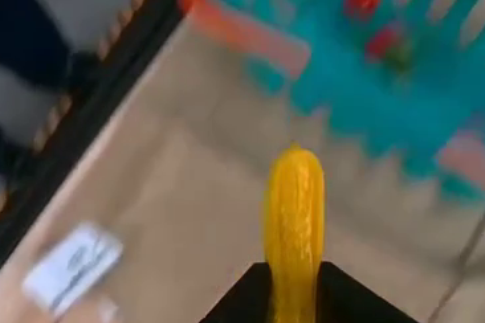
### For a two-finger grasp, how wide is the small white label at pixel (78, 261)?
Something like 3.2 cm.

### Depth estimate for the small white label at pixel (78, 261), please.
About 25.5 cm from the camera.

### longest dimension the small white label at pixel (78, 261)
I'd guess 5.6 cm.

